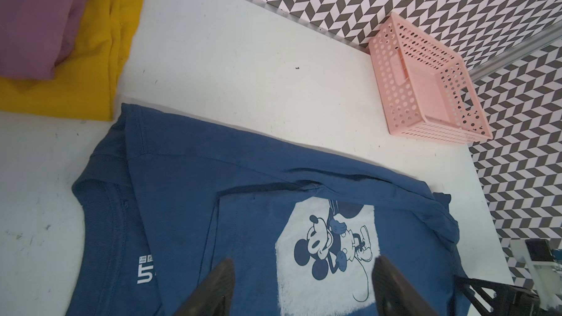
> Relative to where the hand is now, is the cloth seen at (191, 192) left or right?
My answer: left.
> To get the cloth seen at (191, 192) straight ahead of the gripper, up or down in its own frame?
The gripper should go down.
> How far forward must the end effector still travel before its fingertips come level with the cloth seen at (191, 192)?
0.123 meters.
